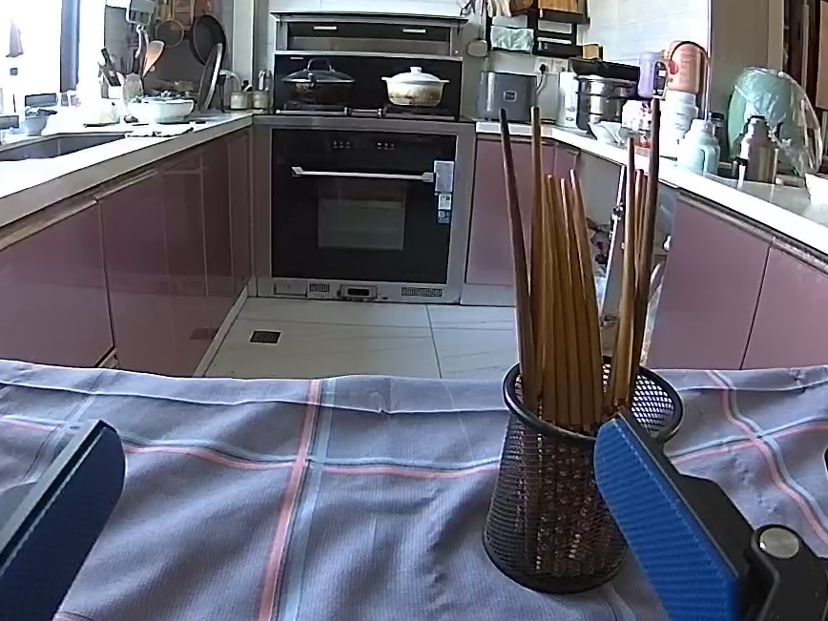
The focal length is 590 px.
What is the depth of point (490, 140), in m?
2.330
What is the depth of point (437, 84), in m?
2.469
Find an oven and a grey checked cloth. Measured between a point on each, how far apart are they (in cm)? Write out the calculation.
Oven: at (364, 202), depth ≈ 244.2 cm
Grey checked cloth: at (259, 546), depth ≈ 27.8 cm
Difference in the image plane ≈ 38.1 cm
Depth difference = 244.2 − 27.8 = 216.4 cm
Total distance = √(difference in the image plane² + depth difference²) = √(38.1² + 216.4²) = 219.7 cm
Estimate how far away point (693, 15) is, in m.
1.619
